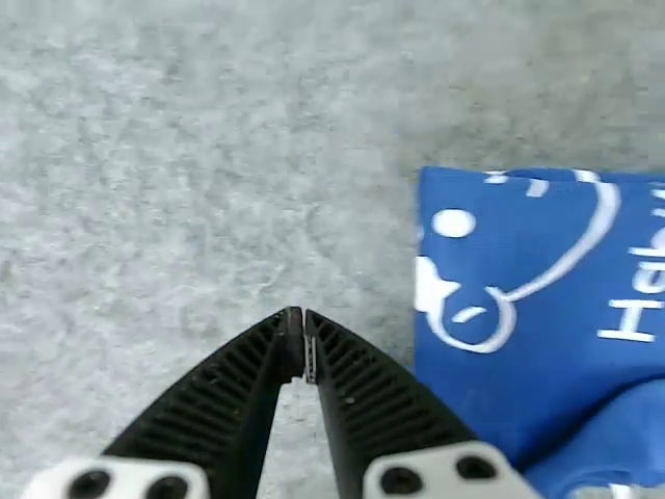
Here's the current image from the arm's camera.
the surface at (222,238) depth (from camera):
183 mm.
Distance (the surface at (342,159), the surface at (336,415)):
107 mm.
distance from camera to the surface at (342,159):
176 mm.
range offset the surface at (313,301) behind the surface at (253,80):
26 mm.
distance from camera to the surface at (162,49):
163 mm.
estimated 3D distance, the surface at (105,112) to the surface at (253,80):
54 mm.
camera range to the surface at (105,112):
168 mm.
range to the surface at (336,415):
92 mm.
